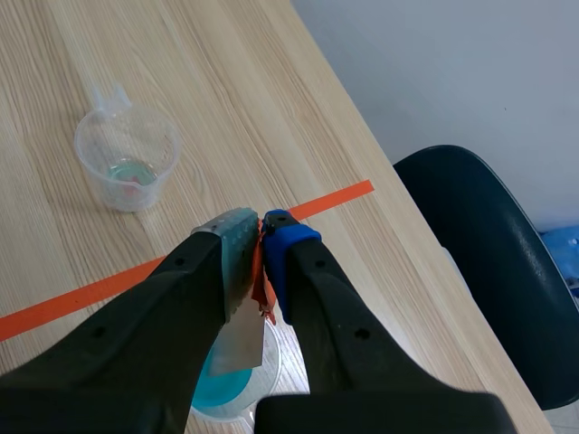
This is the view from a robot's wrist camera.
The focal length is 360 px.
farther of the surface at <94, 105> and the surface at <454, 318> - The surface at <454, 318>.
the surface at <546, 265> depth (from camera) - 53.7 cm.
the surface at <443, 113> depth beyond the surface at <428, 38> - 22.2 cm.
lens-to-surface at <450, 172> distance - 57.1 cm.
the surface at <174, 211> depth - 41.3 cm.
